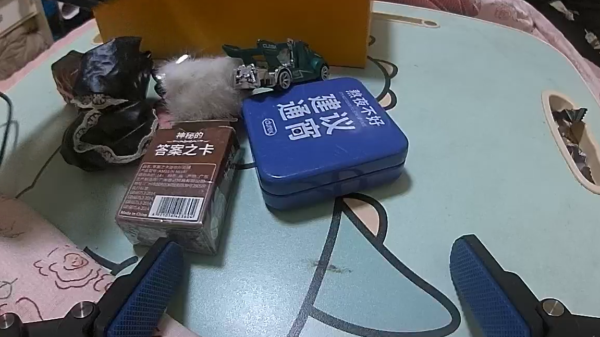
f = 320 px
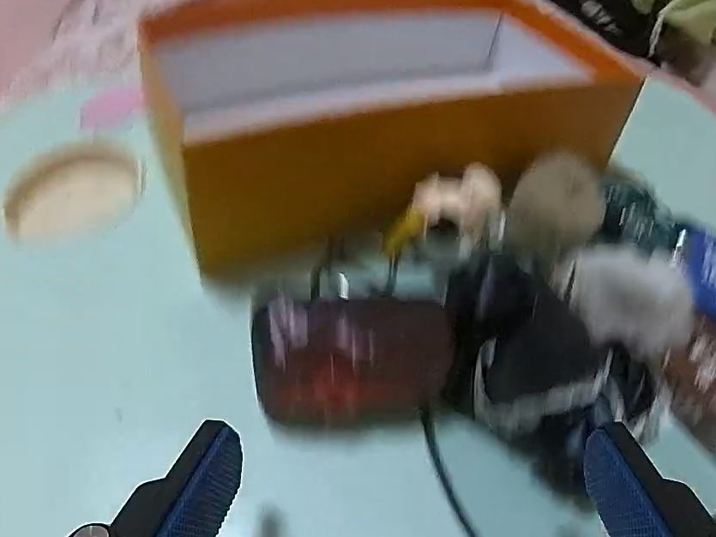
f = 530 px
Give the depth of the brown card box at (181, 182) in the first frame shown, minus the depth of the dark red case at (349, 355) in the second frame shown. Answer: -0.023 metres
